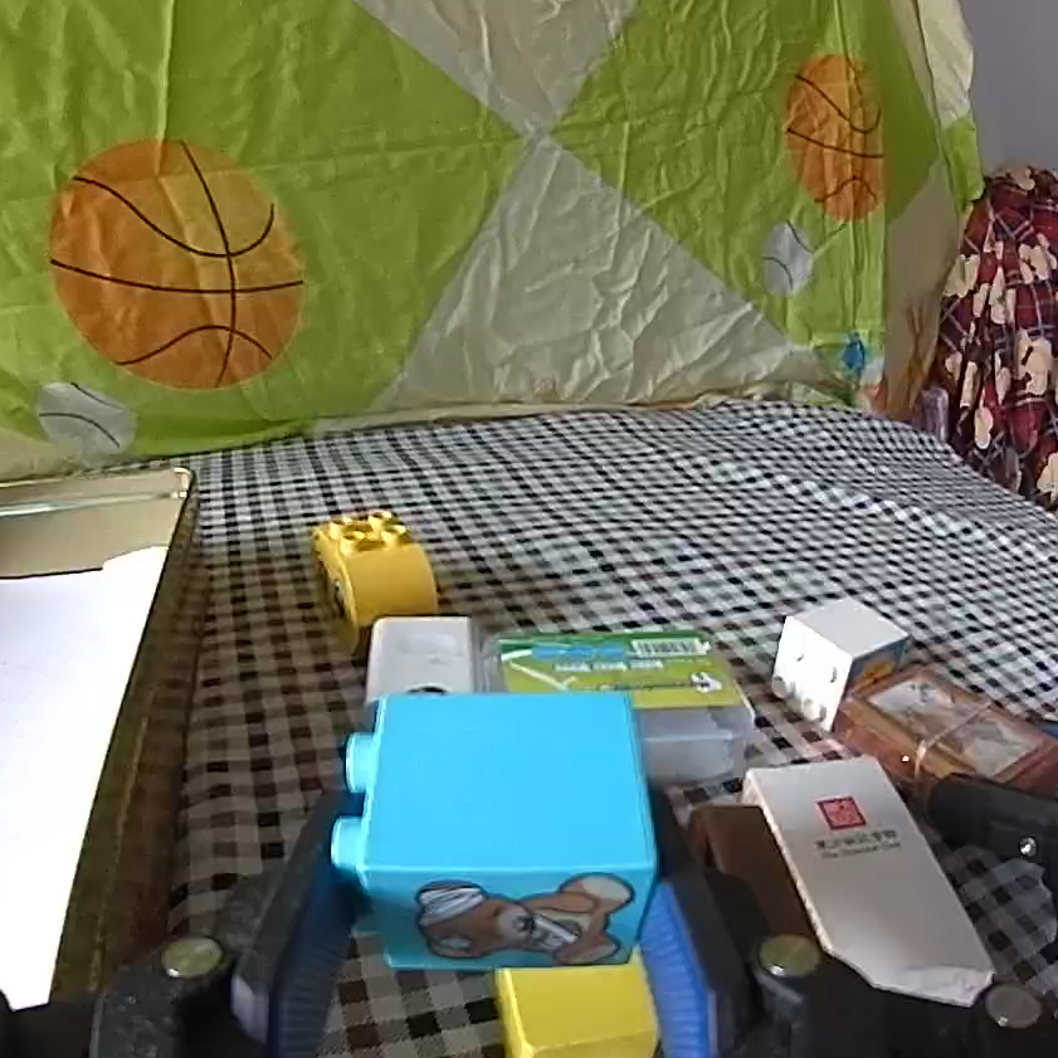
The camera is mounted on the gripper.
In the wrist camera image, which vertical direction is the yellow brick located at 578,1024 from the blue block located at 501,843? Reply with down or up. Answer: down
I'm curious, is the blue block located at 501,843 narrower than 70 mm? Answer: yes
